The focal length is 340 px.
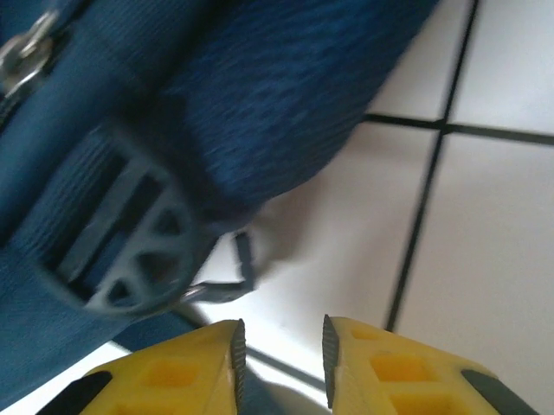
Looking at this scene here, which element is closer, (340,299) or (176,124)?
(176,124)

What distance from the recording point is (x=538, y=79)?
0.361 ft

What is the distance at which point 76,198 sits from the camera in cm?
6.4

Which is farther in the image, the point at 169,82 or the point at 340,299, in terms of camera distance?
the point at 340,299

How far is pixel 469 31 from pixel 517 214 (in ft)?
0.219

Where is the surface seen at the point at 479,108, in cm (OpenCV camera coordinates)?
(6.9, -3.5, 11.5)

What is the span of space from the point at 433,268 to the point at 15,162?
117mm

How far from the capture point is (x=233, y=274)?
0.468ft

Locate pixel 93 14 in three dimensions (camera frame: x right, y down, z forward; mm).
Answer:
(-33, -36, 61)

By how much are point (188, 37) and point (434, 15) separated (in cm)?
10.4

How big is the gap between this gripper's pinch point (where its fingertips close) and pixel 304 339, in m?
0.038

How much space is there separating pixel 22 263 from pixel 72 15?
0.159ft

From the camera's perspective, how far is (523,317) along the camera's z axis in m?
0.102

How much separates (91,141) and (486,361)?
0.123 meters

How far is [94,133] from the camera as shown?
0.207ft

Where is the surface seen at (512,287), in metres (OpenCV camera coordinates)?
(0.073, 0.024, 0.105)

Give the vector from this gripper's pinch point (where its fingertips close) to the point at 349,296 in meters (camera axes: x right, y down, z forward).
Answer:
(0.024, -0.003, 0.030)

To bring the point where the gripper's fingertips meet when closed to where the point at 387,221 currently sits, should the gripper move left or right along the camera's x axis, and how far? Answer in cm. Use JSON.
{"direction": "right", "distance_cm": 3.7}

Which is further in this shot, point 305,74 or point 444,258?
point 444,258

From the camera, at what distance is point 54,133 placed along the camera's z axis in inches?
2.51

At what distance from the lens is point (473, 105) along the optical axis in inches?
4.58

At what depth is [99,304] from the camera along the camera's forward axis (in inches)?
2.56

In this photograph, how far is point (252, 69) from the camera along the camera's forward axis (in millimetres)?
65

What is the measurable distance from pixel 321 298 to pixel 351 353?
0.058 m

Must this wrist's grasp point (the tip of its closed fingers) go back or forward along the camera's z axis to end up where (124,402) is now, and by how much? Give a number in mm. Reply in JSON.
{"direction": "back", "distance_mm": 37}
